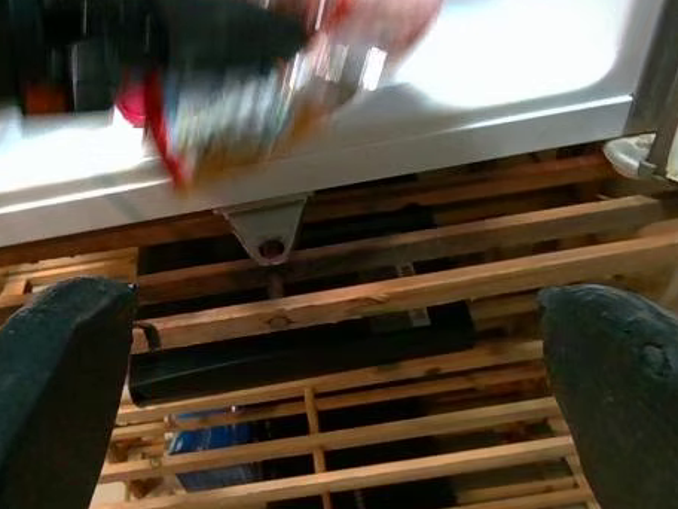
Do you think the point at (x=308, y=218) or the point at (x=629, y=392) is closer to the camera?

point at (x=629, y=392)

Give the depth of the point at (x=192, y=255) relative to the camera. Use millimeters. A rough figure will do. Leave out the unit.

310

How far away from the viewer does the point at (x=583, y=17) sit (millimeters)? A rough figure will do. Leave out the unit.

299

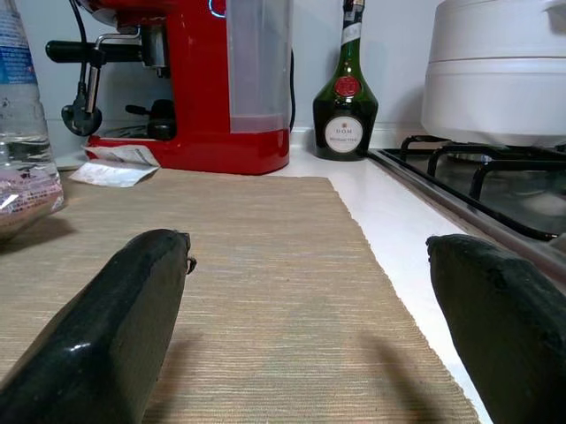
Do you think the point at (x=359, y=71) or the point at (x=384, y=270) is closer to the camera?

point at (x=384, y=270)

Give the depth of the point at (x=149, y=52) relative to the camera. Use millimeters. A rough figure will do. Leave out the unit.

450

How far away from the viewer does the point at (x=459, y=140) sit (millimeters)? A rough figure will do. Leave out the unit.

442

